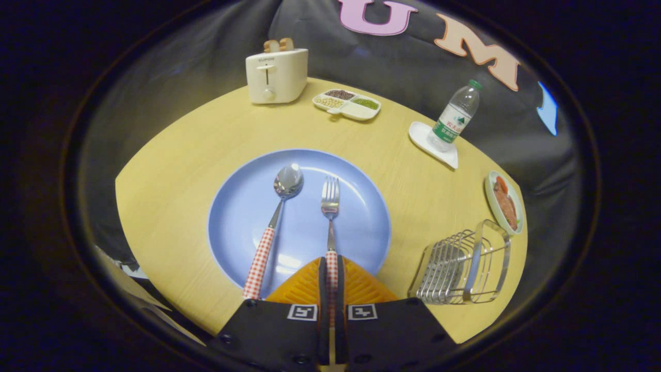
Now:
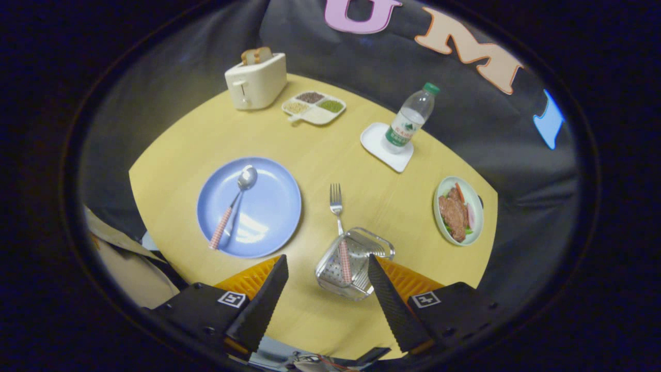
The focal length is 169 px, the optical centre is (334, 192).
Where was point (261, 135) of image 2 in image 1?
[293, 129]
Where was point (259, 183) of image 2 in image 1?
[307, 185]
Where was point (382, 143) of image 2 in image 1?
[430, 140]
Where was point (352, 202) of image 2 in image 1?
[427, 203]
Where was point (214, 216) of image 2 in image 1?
[238, 238]
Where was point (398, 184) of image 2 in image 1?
[456, 181]
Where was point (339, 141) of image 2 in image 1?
[388, 137]
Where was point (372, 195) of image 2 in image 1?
[441, 193]
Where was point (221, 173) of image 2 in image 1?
[247, 171]
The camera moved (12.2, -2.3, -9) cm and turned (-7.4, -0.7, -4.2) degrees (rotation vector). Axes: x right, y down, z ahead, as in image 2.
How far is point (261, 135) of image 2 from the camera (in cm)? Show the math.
Same point in image 1: (293, 129)
Lens distortion: too large to triangulate
Estimated depth ≈ 38.5 cm
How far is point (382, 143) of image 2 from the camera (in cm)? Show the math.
Same point in image 1: (430, 140)
Lens distortion: too large to triangulate
Estimated depth ≈ 41.4 cm
